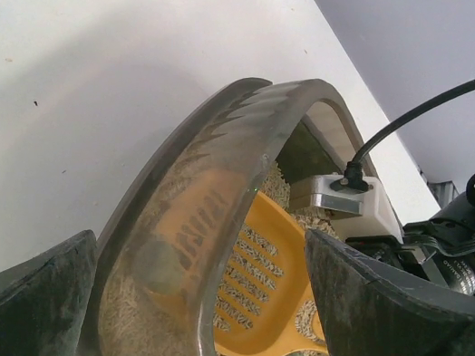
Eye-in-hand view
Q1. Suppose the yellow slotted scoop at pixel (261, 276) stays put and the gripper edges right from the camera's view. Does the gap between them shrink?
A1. Yes

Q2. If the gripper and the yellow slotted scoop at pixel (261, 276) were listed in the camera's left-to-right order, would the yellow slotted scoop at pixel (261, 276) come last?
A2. Yes

